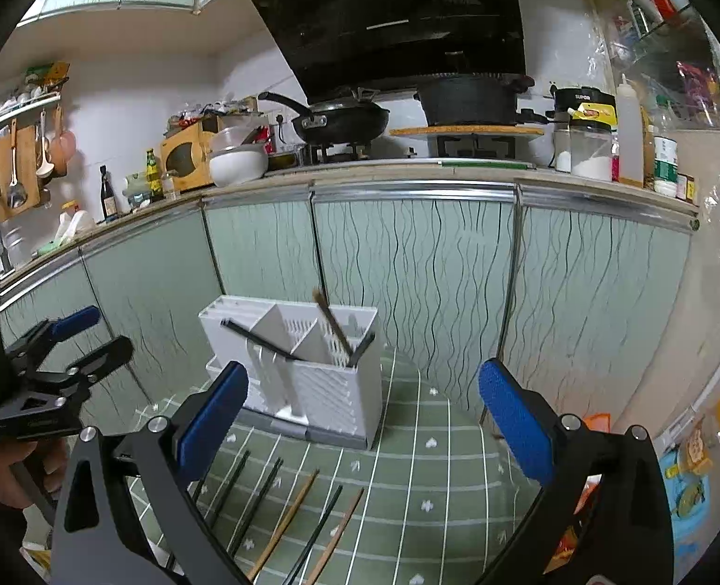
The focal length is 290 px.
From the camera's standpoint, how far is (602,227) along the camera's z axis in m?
0.379

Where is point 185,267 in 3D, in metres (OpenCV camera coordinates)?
(-0.569, -0.077, 0.811)

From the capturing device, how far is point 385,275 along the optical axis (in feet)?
2.129

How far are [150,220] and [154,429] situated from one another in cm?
85.7

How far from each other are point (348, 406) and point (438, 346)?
0.413 meters

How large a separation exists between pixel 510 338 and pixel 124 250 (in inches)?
39.82

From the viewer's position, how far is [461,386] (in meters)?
0.691

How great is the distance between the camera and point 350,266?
2.234ft

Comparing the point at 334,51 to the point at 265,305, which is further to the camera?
the point at 334,51

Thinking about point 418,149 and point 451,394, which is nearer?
point 451,394

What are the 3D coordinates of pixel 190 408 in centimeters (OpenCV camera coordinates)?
(-5.4, 3.7, 7.5)

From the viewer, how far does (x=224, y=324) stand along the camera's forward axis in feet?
0.816

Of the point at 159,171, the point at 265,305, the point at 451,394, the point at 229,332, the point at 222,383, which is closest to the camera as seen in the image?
the point at 222,383

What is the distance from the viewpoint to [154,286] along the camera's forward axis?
710 millimetres

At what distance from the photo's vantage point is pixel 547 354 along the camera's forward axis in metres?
0.532

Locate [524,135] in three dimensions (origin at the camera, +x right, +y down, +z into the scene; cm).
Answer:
(40.8, -38.6, 55.0)

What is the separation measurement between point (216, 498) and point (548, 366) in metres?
0.686

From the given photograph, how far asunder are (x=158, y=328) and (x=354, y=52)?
3.834 feet

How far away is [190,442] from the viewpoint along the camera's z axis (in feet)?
0.207

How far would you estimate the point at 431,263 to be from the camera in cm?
58.6

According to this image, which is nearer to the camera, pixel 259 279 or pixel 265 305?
pixel 265 305

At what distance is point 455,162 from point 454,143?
0.283m

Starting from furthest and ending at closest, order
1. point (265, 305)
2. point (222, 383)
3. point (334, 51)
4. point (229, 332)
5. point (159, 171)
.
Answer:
point (159, 171) → point (334, 51) → point (265, 305) → point (229, 332) → point (222, 383)
